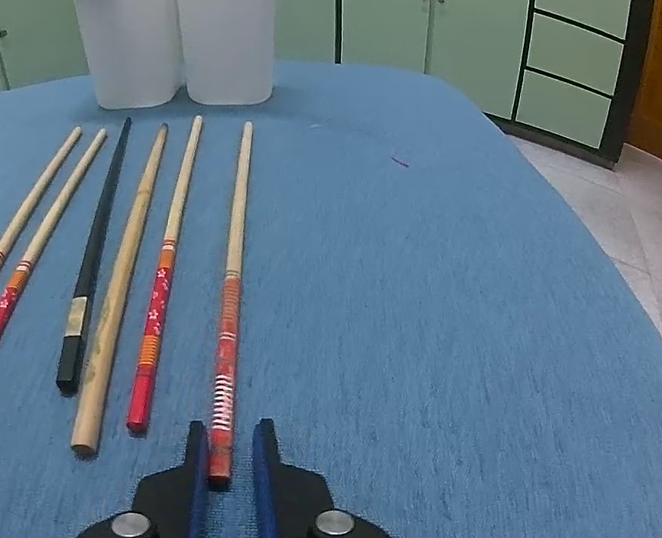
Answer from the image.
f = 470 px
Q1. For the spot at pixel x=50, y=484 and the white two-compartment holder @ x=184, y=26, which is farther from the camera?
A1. The white two-compartment holder @ x=184, y=26

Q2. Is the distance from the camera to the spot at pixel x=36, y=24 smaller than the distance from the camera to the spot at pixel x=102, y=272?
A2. No

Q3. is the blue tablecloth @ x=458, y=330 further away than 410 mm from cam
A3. No

